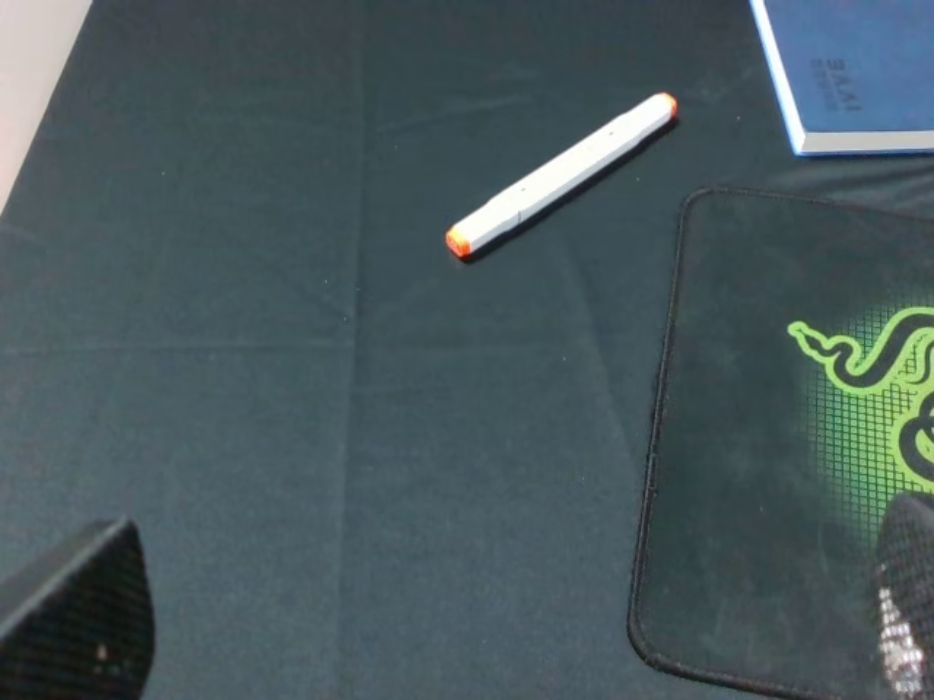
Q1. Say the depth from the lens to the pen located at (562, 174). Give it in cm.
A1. Looks like 44.8 cm.

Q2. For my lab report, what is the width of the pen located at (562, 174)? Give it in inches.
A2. About 0.7 in across.

